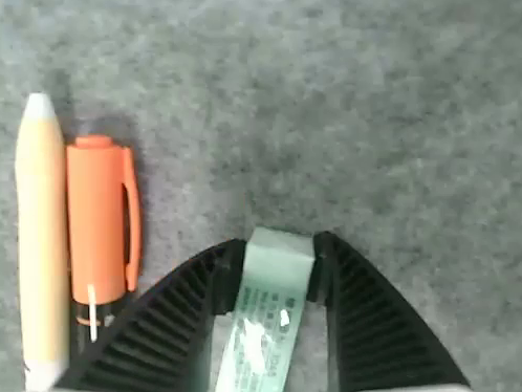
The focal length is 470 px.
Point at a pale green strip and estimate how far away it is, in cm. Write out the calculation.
Position in the image: (262, 331)
Endpoints: (231, 325), (295, 339)
Size in the image = √((295 − 231)² + (339 − 325)²) = 66 px
Real size ≈ 1.6 cm
Distance from the camera = focal length × real size / size in the image = 470 × 1.6 / 66 = 11.4 cm
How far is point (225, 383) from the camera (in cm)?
11.9
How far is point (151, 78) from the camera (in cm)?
11.6
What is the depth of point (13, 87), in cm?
11.9
